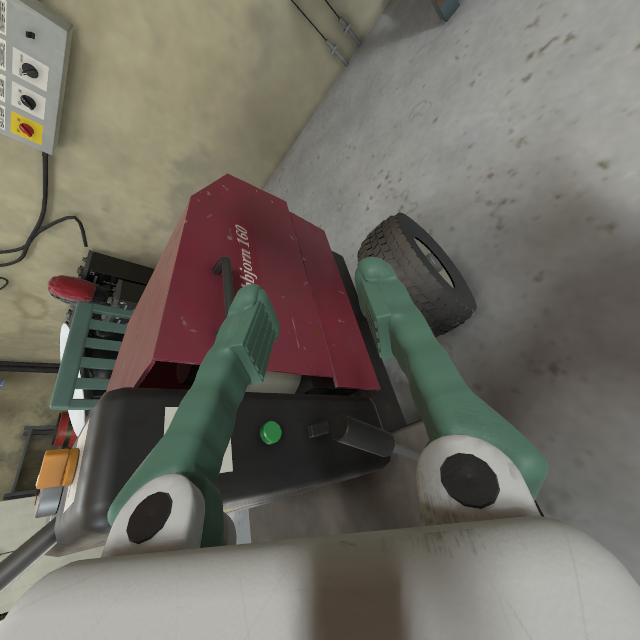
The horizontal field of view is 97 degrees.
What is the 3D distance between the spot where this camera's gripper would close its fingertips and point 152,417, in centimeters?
27.2

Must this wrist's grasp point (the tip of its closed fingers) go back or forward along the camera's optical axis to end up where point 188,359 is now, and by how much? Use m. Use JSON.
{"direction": "forward", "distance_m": 0.209}

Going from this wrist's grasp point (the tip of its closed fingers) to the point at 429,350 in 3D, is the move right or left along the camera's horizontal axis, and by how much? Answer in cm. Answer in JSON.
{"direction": "right", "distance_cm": 3.3}

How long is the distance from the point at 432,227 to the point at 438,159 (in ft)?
0.837

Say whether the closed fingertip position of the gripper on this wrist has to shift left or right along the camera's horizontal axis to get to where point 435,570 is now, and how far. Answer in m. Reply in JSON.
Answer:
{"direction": "right", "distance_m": 0.016}

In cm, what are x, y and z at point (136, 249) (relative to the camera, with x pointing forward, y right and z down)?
(221.8, -143.6, -55.2)

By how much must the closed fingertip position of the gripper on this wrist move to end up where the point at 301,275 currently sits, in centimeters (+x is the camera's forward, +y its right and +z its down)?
(47.9, -3.8, -8.7)

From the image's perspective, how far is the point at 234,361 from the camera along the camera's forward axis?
0.103 metres

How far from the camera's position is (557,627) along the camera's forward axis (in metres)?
0.028

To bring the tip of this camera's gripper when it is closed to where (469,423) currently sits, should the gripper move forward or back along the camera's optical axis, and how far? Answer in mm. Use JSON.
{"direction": "back", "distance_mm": 74}

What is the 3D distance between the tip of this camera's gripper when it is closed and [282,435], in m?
0.317

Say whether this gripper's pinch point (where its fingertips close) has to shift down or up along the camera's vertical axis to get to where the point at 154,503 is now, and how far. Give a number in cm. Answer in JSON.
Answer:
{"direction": "down", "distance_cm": 4.9}

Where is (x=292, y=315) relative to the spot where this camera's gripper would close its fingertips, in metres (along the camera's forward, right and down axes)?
(0.385, -0.048, 0.001)

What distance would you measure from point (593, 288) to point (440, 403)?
808 mm

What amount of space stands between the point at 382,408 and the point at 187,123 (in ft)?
6.124

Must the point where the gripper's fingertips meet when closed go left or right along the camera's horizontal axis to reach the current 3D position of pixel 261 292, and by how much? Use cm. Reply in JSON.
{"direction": "left", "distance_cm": 2.4}

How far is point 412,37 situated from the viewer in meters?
1.214

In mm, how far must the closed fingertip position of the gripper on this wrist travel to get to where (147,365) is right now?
283

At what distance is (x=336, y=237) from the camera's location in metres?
1.323

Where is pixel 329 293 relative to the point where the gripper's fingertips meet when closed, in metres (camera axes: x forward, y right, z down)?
(0.530, 0.025, -0.053)
